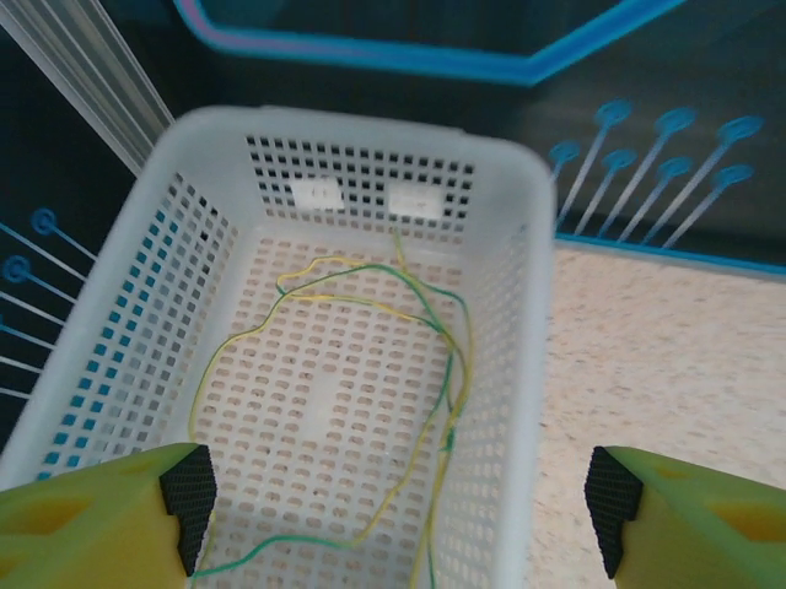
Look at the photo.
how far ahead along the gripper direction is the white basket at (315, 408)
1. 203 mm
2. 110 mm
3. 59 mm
1
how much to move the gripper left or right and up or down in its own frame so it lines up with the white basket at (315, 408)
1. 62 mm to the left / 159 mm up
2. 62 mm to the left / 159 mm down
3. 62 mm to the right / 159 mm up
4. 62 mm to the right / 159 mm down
2
